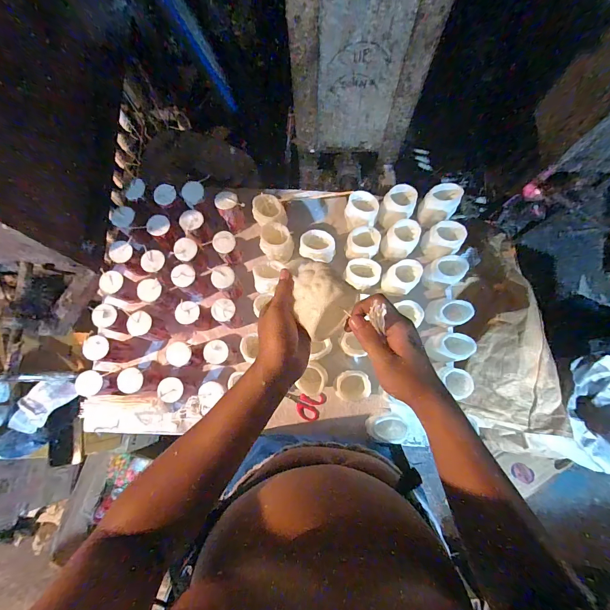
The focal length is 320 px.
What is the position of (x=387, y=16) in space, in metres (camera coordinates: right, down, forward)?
(0.129, -0.445, 0.520)

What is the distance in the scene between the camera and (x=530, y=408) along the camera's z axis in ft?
2.515

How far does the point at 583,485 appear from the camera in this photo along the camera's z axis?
1265mm

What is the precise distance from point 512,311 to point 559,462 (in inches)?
22.55

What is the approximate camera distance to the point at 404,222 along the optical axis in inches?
27.59

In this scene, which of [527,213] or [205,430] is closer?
[205,430]

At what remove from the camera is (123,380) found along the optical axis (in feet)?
2.121

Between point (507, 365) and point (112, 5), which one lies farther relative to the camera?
point (112, 5)

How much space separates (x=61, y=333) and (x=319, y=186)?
705 mm

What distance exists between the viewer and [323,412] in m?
0.718

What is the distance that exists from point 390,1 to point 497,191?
796 mm

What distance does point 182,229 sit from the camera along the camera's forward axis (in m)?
0.740

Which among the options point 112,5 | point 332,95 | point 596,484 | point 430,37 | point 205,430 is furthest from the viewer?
point 596,484

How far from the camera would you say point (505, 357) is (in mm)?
789

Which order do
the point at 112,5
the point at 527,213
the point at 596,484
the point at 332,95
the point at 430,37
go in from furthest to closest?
the point at 596,484, the point at 527,213, the point at 112,5, the point at 332,95, the point at 430,37

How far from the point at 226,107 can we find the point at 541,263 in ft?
4.608

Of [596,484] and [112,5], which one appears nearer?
[112,5]

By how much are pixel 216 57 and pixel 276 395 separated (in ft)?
3.954

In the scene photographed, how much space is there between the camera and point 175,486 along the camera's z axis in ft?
1.080

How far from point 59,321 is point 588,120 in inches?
50.50

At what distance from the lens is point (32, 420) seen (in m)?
0.668

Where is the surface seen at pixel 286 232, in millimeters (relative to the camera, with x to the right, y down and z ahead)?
(-40, -158, 726)

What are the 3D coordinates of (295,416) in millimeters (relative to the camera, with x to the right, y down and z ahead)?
(-21, 253, 711)
